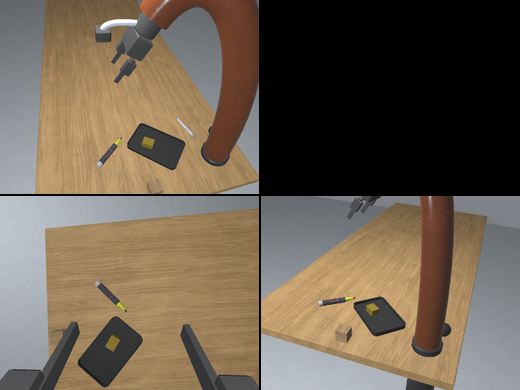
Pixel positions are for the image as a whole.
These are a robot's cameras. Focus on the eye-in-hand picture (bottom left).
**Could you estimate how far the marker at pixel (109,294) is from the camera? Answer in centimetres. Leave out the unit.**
38.1

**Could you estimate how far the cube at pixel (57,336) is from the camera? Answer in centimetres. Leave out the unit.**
35.9

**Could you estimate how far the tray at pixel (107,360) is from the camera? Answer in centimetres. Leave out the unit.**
38.2

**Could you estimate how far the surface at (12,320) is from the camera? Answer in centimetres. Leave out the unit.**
134.4

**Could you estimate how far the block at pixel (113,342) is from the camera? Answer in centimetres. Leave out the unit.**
36.6

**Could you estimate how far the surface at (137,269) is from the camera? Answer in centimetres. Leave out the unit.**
40.4

